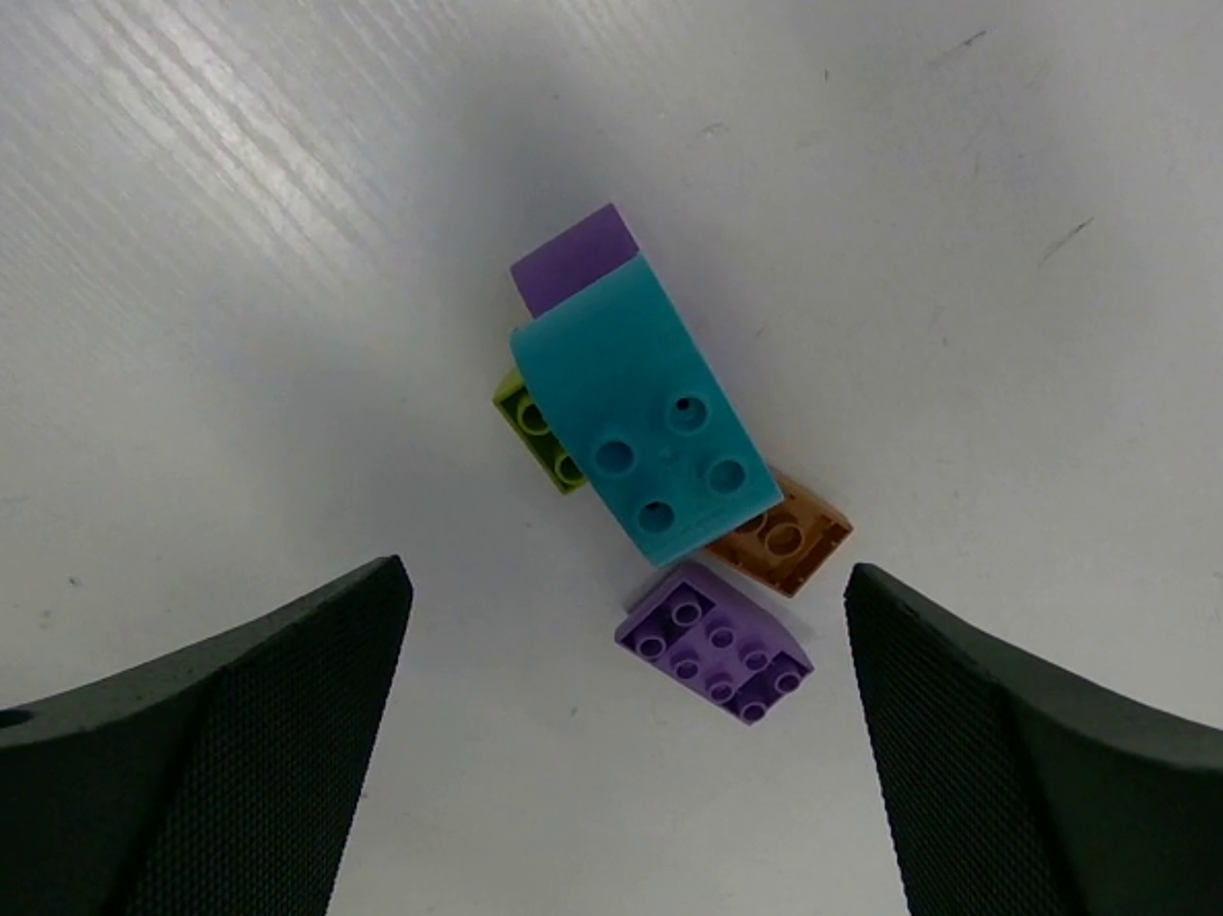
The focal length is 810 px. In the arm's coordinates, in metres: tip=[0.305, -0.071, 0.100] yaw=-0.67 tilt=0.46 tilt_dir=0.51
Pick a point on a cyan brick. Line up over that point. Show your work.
Cyan brick: pixel (642, 436)
Where the gripper would land: (614, 539)
Gap right in the picture ≈ 0.006 m
Gap up in the picture ≈ 0.021 m
Picture right, in the arm's axes = (cos(yaw), sin(yaw)) = (cos(-0.67), sin(-0.67)) = (0.784, -0.621)
Picture up, in the arm's axes = (-sin(yaw), cos(yaw)) = (0.621, 0.784)
Move = gap right × picture right + gap up × picture up = 0.006 × (0.784, -0.621) + 0.021 × (0.621, 0.784) = (0.018, 0.013) m
Goal = tip + move = (0.305, -0.071) + (0.018, 0.013) = (0.323, -0.058) m
Distance to move = √(0.018² + 0.013²) = 0.022 m
Already lined up (within 0.02 m)? 0.022 ≥ 0.02, so no
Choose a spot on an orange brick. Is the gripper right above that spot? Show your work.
Orange brick: pixel (792, 539)
Where the gripper would land: (614, 539)
Gap right in the picture ≈ 0.066 m
Gap up in the picture ≈ -0.050 m
Picture right, in the arm's axes = (cos(yaw), sin(yaw)) = (cos(-0.67), sin(-0.67)) = (0.784, -0.621)
Picture up, in the arm's axes = (-sin(yaw), cos(yaw)) = (0.621, 0.784)
Move = gap right × picture right + gap up × picture up = 0.066 × (0.784, -0.621) + (-0.050) × (0.621, 0.784) = (0.021, -0.080) m
Goal = tip + move = (0.305, -0.071) + (0.021, -0.080) = (0.326, -0.151) m
Distance to move = √(0.021² + (-0.080)²) = 0.083 m
Lined up (within 0.02 m)? 0.083 ≥ 0.02, so no
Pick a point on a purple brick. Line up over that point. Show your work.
Purple brick: pixel (714, 642)
Where the gripper would land: (614, 539)
Gap right in the picture ≈ 0.039 m
Gap up in the picture ≈ -0.078 m
Picture right, in the arm's axes = (cos(yaw), sin(yaw)) = (cos(-0.67), sin(-0.67)) = (0.784, -0.621)
Picture up, in the arm's axes = (-sin(yaw), cos(yaw)) = (0.621, 0.784)
Move = gap right × picture right + gap up × picture up = 0.039 × (0.784, -0.621) + (-0.078) × (0.621, 0.784) = (-0.018, -0.085) m
Goal = tip + move = (0.305, -0.071) + (-0.018, -0.085) = (0.287, -0.156) m
Distance to move = √((-0.018)² + (-0.085)²) = 0.087 m
Already lined up (within 0.02 m)? 0.087 ≥ 0.02, so no
